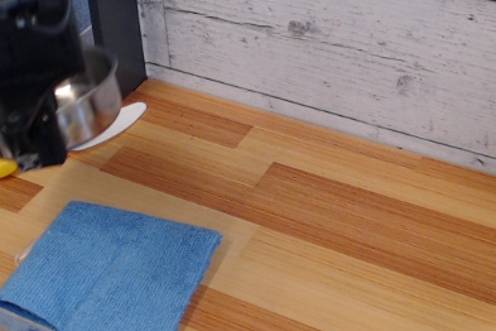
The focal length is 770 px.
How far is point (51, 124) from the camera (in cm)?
39.3
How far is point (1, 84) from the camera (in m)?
0.376
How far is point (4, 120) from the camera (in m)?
0.359
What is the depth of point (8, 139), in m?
0.394
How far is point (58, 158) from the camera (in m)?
0.423
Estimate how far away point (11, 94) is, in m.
0.371
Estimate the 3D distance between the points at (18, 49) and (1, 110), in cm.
3.0
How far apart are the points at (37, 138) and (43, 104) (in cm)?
2.0
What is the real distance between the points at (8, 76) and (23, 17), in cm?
3.5
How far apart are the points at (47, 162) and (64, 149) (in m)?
0.017
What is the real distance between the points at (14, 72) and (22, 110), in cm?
2.4
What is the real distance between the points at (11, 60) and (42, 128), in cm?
3.9
